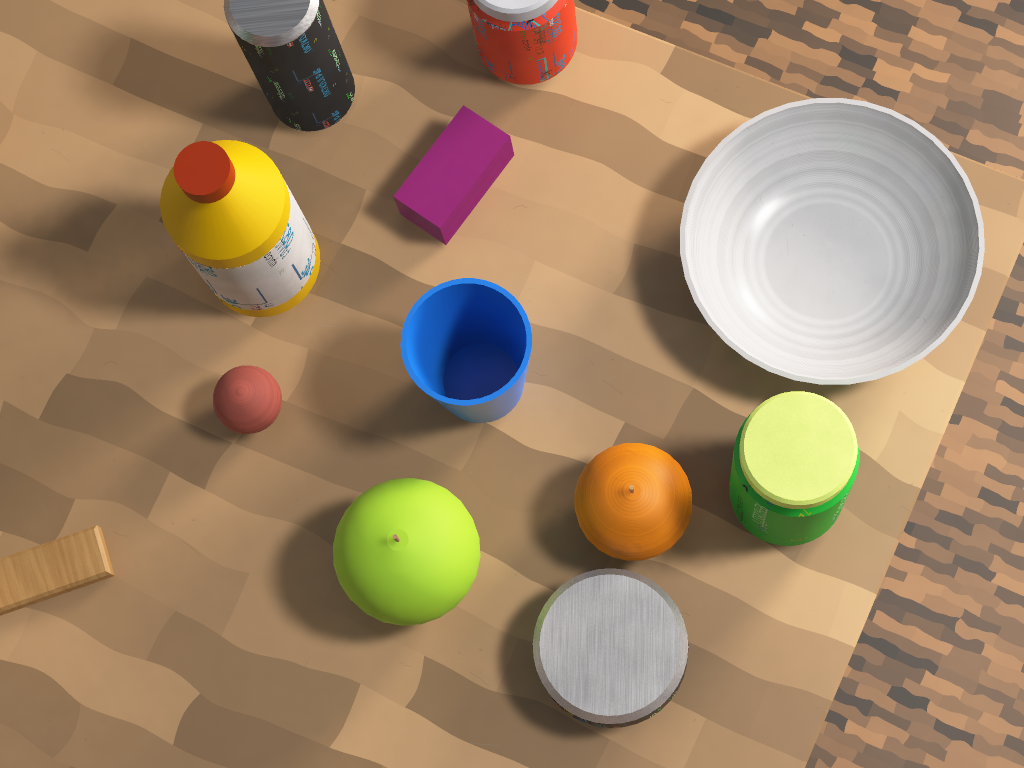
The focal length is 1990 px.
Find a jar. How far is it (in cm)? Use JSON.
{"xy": [793, 468], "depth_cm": 101.4}
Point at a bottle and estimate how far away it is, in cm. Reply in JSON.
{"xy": [240, 227], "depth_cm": 106.2}
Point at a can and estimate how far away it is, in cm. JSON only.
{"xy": [294, 59], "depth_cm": 110.2}
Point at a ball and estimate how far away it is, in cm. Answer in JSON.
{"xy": [247, 399], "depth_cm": 112.8}
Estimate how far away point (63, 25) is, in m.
1.238
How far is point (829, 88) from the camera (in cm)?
215.1
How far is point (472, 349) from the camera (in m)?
1.161
